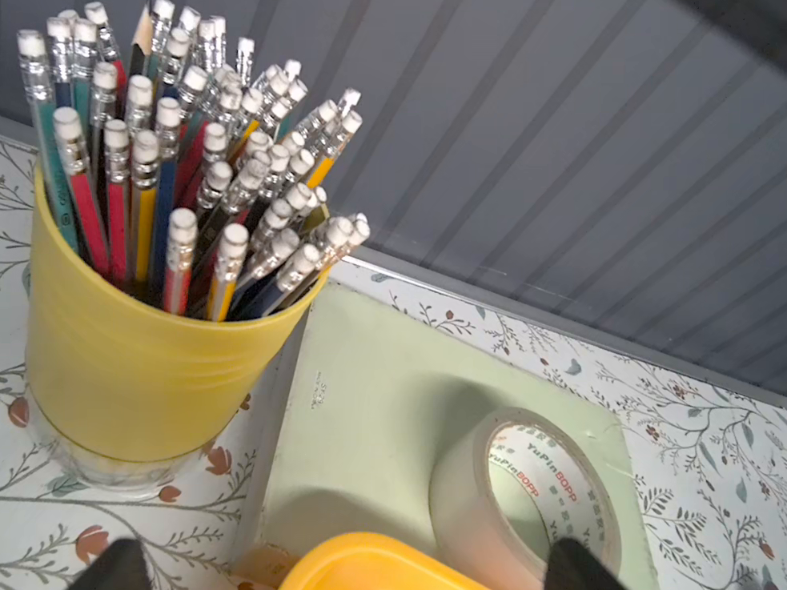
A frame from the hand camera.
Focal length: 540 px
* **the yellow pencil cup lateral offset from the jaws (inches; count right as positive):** -2.8
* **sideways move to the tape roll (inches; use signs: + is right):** 4.3
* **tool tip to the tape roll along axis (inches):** 7.5
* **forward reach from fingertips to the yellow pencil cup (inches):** 3.7
